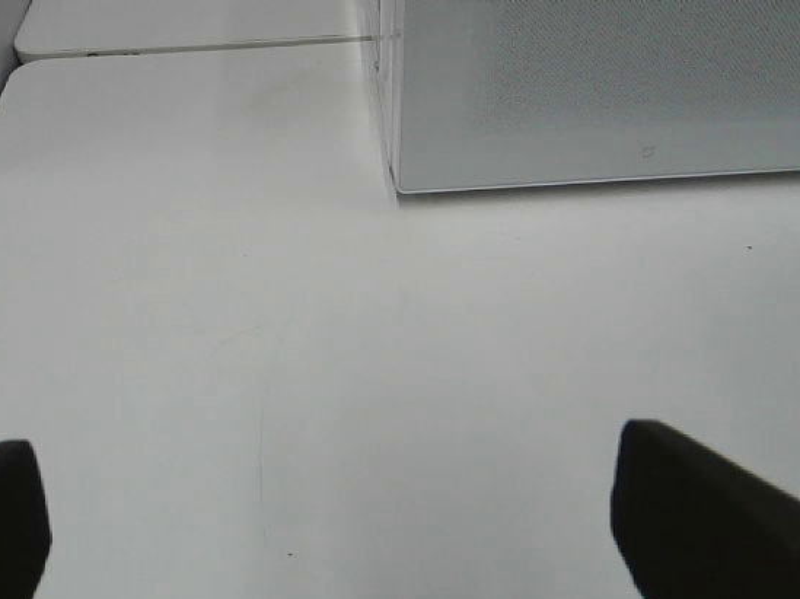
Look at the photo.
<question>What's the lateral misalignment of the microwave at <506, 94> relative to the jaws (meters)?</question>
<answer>0.118 to the right</answer>
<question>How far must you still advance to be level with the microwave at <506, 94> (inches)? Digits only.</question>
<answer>15.0</answer>
